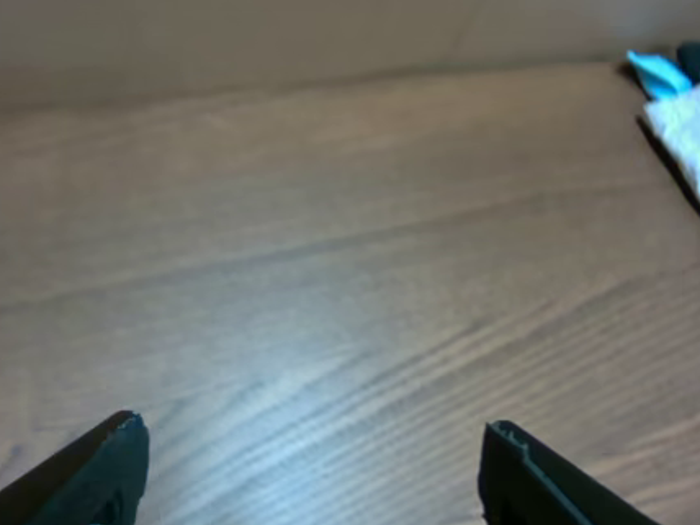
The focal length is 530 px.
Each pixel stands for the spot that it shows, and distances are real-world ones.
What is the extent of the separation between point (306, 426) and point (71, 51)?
1.018 feet

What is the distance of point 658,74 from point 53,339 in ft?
2.15

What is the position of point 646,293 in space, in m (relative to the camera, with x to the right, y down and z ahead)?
(0.261, 0.027, 0.484)

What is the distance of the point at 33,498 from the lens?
0.06 m

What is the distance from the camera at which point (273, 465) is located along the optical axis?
33.3 cm

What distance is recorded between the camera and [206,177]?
41.5cm

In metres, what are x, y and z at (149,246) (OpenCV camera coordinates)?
(-0.145, -0.012, 0.375)

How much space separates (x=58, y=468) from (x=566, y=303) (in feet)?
1.46

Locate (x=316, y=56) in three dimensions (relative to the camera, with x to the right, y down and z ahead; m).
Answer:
(-0.030, -0.181, 0.462)

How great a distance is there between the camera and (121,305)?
1.150ft

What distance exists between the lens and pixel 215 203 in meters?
0.41

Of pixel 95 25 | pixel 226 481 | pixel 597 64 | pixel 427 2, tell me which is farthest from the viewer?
pixel 597 64

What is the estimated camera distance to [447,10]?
1.549 feet

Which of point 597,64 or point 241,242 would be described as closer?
point 241,242

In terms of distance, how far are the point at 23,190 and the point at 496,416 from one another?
378 mm

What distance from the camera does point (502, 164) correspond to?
1.675ft

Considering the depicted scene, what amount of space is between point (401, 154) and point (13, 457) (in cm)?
37.0

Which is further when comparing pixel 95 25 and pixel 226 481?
pixel 95 25

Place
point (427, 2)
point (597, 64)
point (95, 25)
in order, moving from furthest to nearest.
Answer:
point (597, 64) → point (427, 2) → point (95, 25)

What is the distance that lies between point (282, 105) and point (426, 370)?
26.0 centimetres

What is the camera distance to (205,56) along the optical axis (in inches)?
16.34

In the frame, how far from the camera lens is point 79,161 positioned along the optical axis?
0.39 meters
